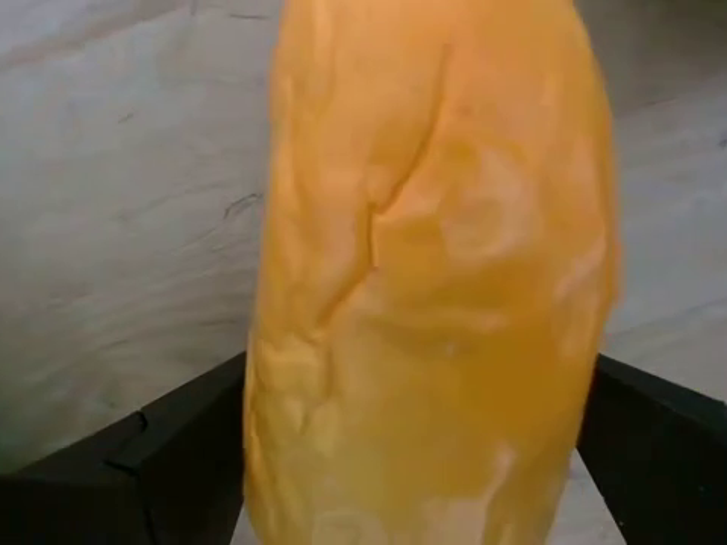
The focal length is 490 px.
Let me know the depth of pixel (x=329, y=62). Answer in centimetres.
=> 7.3 centimetres
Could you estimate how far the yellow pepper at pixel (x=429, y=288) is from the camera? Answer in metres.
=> 0.073 metres
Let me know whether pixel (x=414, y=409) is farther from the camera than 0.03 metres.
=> Yep
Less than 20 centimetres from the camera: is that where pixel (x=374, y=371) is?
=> Yep
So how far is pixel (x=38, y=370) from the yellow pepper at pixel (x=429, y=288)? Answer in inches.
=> 4.7 inches
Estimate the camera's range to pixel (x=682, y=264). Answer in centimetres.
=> 12.4 centimetres
